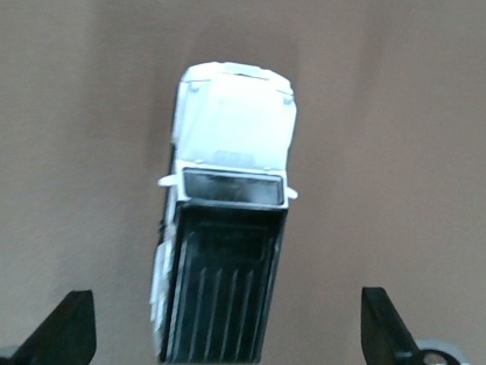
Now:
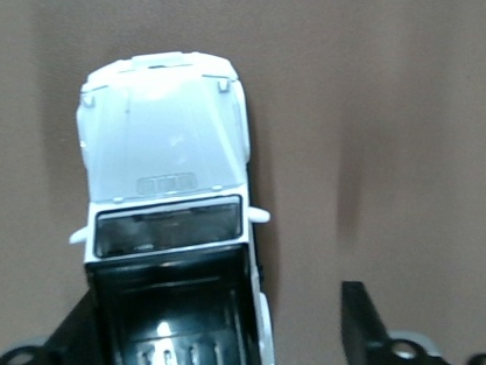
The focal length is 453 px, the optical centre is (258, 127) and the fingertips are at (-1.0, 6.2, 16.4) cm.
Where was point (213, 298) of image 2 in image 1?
[257, 241]
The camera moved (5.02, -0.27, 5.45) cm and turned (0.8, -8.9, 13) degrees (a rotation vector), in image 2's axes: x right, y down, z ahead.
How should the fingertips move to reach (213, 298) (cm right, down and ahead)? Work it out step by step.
Same point in image 1: (257, 241)
Lens distortion: small
With the camera's turn undone = (257, 241) rotated by (-0.8, 8.9, -13) degrees = (355, 239)
Parallax in x = 355 - 213 = 142 px
Pixels from centre = 355 - 258 = 97 px
Depth = (focal length · move right - pixels from centre · move ahead) / parallax = (453 · 5.02 - 97 · 5.45) / 142 = (2274.06 - 528.65) / 142 = 1745.41 / 142 = 12.3 cm
Right of the camera = (x - centre x) · depth / focal length = (213 - 258) · 12.3 / 453 = -1.2 cm
Down from the camera = (y - centre y) · depth / focal length = (298 - 127) · 12.3 / 453 = 4.6 cm
From the fingertips = (right, down, depth) - fingertips = (-1.2, 4.6, 12.3) - (-1.0, 6.2, 16.4) = (-0.2, -1.6, -4.1) cm
Between the fingers? no
